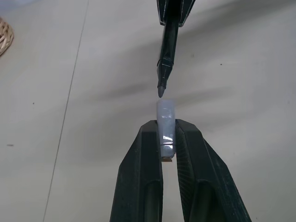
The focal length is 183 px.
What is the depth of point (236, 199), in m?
0.056
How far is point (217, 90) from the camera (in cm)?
21.9
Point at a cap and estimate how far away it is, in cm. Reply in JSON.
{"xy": [165, 126], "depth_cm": 9.2}
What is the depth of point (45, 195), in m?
0.223
